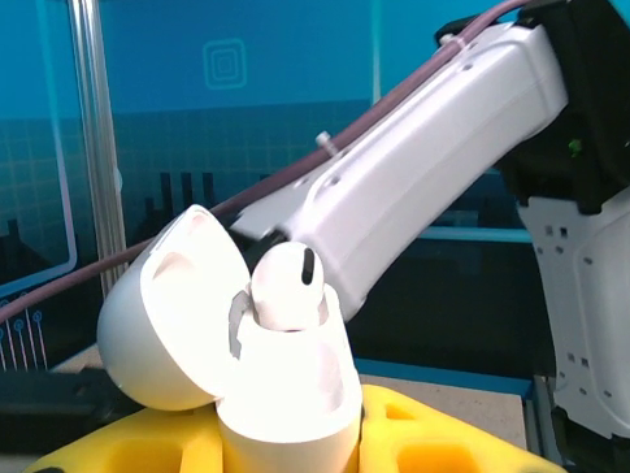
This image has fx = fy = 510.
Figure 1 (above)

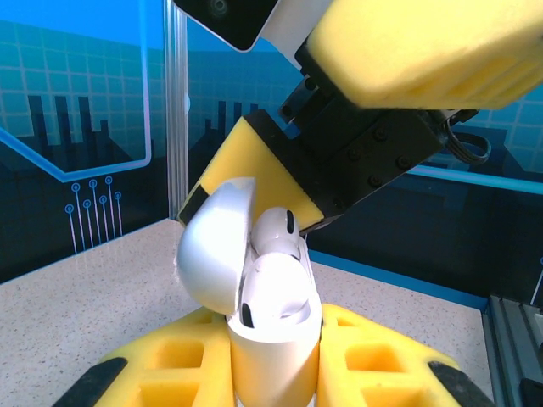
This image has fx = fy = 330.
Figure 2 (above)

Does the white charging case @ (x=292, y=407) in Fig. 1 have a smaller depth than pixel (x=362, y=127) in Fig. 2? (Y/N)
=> Y.
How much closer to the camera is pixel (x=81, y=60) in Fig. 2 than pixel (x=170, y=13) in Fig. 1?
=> 20.7 cm.
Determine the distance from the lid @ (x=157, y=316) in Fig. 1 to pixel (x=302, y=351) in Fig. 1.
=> 2.8 cm.
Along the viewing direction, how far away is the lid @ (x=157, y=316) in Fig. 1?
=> 6.2 cm.
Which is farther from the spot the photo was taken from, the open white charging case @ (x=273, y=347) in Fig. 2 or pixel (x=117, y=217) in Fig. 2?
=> Pixel (x=117, y=217) in Fig. 2.
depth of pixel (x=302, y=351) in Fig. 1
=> 8.2 cm.
